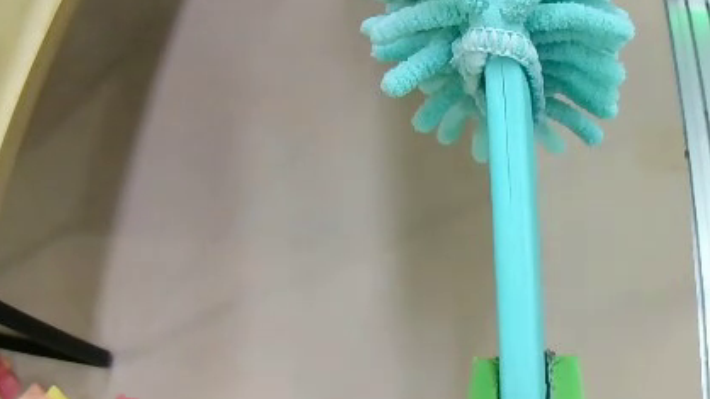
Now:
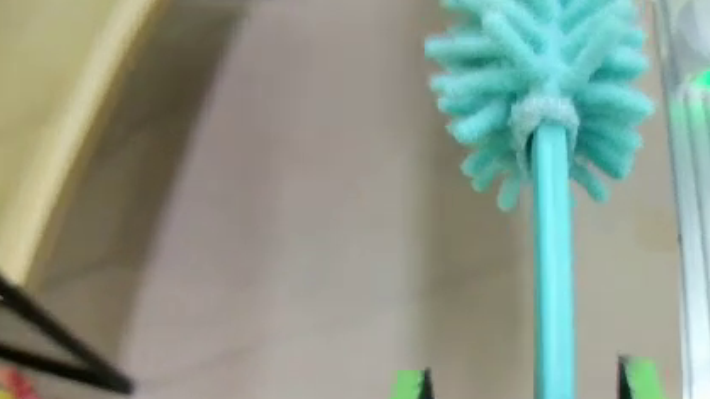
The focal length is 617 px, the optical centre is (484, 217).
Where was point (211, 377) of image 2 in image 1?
[190, 341]
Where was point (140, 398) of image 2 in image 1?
[118, 370]
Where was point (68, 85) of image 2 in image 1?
[3, 47]
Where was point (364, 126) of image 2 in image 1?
[337, 54]
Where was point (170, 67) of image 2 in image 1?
[129, 12]
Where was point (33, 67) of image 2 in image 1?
out of view
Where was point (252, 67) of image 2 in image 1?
[214, 2]
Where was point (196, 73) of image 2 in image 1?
[156, 16]
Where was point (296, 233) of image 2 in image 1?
[270, 176]
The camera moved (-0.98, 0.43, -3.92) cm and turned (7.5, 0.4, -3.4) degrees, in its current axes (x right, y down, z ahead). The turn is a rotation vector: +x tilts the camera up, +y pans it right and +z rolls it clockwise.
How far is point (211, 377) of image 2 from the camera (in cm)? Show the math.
In image 1: (190, 341)
Lens distortion: too large to triangulate
Estimated depth ~ 38.2 cm
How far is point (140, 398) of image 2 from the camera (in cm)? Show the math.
In image 1: (118, 370)
Lens distortion: too large to triangulate
Estimated depth ~ 36.5 cm
